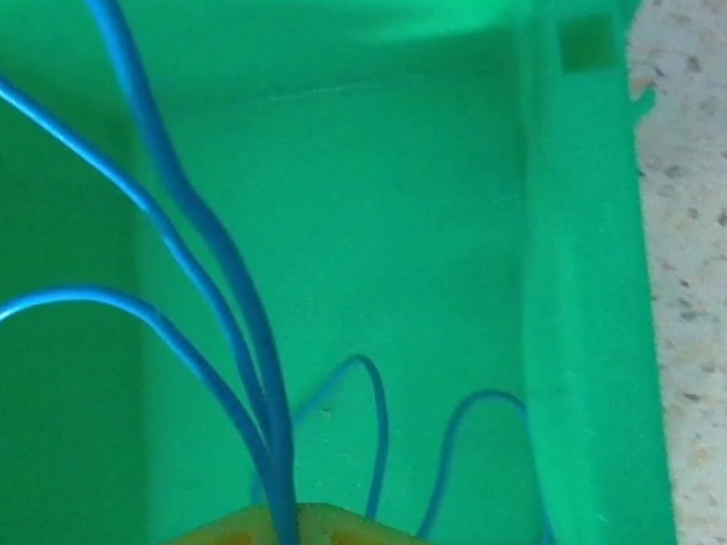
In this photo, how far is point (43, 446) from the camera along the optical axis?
14.0 centimetres

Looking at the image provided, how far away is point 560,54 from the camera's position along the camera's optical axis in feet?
0.315

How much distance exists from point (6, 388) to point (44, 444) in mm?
17

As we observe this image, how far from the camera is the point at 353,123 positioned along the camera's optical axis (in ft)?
0.581

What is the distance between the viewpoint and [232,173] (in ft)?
0.599

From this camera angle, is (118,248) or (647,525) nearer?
(647,525)

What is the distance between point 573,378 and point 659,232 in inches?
3.28

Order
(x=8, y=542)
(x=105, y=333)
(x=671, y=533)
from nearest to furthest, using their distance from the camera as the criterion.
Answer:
1. (x=671, y=533)
2. (x=8, y=542)
3. (x=105, y=333)

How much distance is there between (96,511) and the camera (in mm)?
157

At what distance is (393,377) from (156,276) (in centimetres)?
6.7

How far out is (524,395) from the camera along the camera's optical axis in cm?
16.7

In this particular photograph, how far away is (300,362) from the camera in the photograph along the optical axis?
0.177 m

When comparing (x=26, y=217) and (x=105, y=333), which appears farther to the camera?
(x=105, y=333)

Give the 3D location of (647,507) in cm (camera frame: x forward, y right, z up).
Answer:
(9.1, 3.4, -2.8)

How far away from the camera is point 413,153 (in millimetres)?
174

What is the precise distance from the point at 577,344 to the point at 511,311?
0.075 meters

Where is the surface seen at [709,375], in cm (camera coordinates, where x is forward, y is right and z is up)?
(16.2, 7.4, -2.2)

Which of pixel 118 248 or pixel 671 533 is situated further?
pixel 118 248

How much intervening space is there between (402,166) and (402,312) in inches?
1.38

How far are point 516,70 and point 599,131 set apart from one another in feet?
0.242

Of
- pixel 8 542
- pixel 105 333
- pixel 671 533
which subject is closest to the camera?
pixel 671 533

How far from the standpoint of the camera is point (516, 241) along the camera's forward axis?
168 mm

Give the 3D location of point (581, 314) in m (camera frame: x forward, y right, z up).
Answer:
(0.093, 0.027, -0.005)
